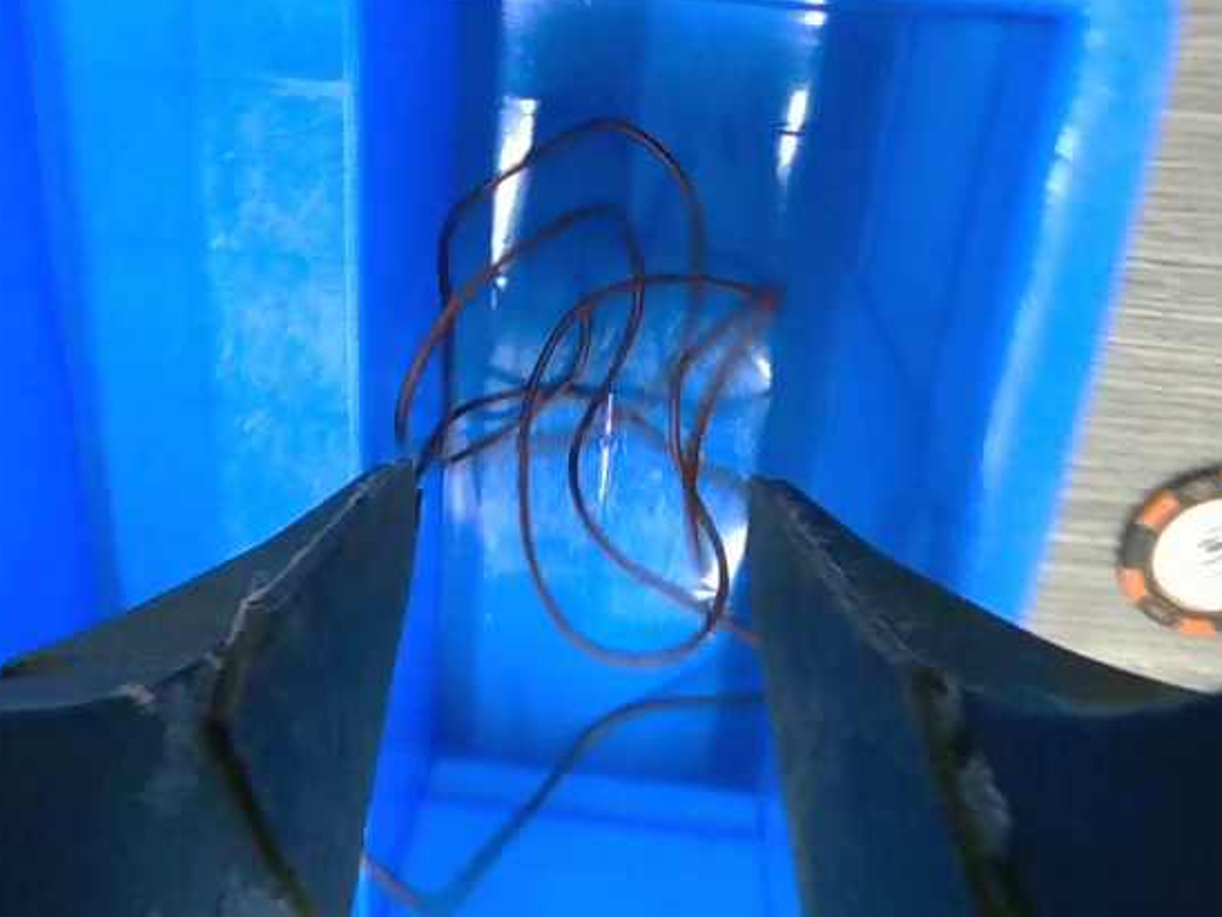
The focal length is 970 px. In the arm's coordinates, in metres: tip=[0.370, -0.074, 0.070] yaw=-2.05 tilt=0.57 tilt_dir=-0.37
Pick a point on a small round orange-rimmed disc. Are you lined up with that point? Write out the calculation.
Small round orange-rimmed disc: at (1216, 549)
Where the gripper would land: (601, 383)
Gap right in the image ≈ 0.132 m
Gap up in the image ≈ -0.034 m
Image right, in the arm's axes = (cos(yaw), sin(yaw)) = (cos(-2.05), sin(-2.05)) = (-0.461, -0.887)
Image up, in the arm's axes = (-sin(yaw), cos(yaw)) = (0.887, -0.461)
Move = gap right · image right + gap up · image up = 0.132 · (-0.461, -0.887) + (-0.034) · (0.887, -0.461) = (-0.091, -0.101) m
Goal = tip + move = (0.370, -0.074) + (-0.091, -0.101) = (0.279, -0.175) m
Length of the move = √((-0.091)² + (-0.101)²) = 0.136 m
Lined up (within 0.02 m)? 0.136 ≥ 0.02, so no
